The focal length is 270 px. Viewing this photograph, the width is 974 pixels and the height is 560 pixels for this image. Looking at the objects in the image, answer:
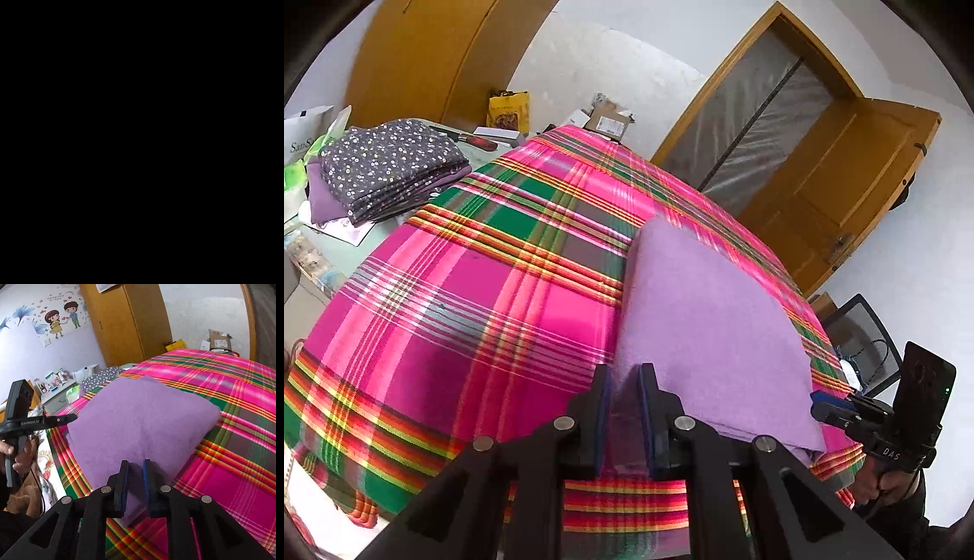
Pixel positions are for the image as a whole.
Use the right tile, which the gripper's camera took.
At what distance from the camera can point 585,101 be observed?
3.559 ft

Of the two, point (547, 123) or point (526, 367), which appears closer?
point (526, 367)

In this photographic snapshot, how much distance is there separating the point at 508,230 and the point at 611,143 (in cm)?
52.4

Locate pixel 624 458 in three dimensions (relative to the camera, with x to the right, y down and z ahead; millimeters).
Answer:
(-1, 75, 111)

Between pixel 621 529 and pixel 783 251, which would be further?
pixel 783 251

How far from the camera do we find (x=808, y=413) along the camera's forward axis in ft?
0.58

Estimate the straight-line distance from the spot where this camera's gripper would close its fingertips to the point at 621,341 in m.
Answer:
0.02

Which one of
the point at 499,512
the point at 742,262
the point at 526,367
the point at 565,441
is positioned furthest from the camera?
the point at 742,262

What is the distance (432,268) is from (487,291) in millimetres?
39

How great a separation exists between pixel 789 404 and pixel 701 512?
0.567 ft

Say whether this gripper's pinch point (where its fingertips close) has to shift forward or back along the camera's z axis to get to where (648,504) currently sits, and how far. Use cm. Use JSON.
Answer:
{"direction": "back", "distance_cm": 2.8}

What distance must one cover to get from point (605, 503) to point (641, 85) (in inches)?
60.65

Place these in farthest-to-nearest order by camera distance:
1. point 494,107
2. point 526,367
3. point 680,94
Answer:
point 680,94
point 494,107
point 526,367

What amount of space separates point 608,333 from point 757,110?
6.316 feet

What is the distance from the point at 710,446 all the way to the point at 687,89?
1.55 meters

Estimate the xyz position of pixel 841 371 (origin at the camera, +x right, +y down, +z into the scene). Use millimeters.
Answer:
(498, 158, 446)

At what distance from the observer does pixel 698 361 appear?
5.63 inches

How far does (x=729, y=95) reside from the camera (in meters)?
1.22

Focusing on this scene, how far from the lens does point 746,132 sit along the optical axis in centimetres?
138.5

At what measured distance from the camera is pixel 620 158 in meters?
0.51

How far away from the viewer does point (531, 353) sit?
0.427 feet

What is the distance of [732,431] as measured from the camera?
0.14 metres

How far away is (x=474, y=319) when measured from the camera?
12.3 cm

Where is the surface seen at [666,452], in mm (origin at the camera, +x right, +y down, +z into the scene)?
(12, 44, 68)

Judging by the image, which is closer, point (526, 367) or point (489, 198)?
point (526, 367)

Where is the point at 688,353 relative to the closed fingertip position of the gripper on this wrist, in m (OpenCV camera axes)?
(0.035, -0.007, 0.013)

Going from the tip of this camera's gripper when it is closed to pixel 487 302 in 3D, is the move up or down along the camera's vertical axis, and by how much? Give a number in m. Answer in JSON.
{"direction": "up", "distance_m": 0.035}
